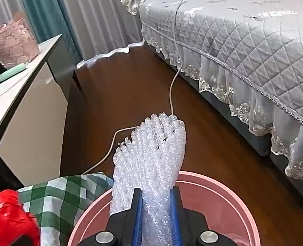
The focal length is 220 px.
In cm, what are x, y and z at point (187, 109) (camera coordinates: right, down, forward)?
(15.5, -5.9, 94.0)

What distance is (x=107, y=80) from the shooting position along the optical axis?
146.2 centimetres

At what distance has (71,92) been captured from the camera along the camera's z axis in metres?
1.164

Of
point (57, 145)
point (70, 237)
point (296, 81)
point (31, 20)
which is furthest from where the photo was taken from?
point (31, 20)

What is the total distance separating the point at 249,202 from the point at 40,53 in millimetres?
952

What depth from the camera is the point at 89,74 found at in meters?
1.680

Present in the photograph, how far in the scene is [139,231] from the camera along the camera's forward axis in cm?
8.6

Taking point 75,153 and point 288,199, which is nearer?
point 288,199

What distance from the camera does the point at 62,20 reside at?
1736 mm

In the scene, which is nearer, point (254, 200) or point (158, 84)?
point (254, 200)

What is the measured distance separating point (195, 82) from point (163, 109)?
0.186 metres

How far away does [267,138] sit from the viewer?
524mm

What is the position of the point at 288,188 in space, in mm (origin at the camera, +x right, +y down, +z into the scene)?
(376, 172, 510)

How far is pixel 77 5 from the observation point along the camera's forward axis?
5.720ft

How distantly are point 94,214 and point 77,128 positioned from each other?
31.77 inches

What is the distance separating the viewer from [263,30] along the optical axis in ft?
1.250

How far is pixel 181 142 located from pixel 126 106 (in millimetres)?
969

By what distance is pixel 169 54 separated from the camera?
1.055 m

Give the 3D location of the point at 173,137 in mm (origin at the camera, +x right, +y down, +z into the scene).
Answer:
(14, 9, 141)

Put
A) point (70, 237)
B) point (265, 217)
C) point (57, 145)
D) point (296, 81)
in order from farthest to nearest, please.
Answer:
point (57, 145) > point (265, 217) > point (296, 81) > point (70, 237)

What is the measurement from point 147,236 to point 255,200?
20.15 inches

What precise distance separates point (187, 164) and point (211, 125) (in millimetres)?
207

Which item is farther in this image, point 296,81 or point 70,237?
point 296,81
